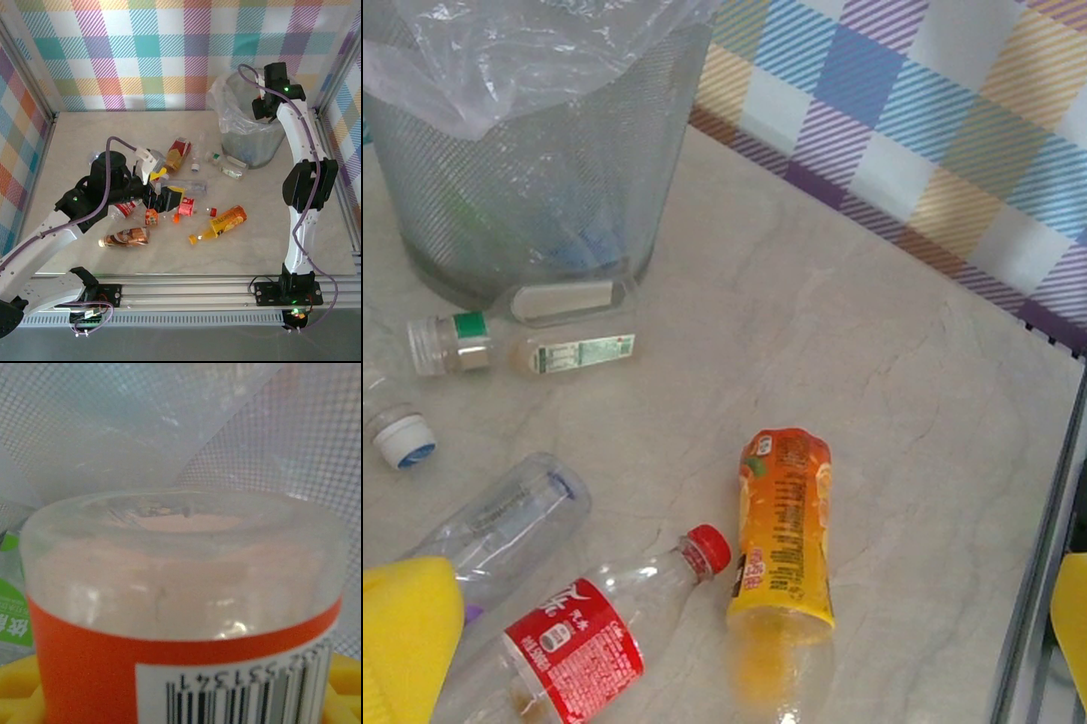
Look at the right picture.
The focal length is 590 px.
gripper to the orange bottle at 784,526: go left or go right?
right
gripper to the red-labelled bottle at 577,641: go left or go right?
left
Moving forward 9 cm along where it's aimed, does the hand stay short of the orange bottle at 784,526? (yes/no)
Yes.
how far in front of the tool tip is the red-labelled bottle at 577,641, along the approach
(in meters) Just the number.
0.130
